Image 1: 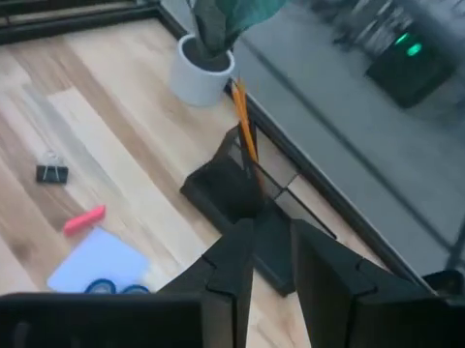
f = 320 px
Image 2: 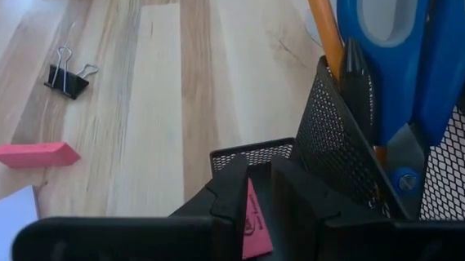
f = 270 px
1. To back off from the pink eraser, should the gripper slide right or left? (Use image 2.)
right
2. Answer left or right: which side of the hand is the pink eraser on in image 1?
left
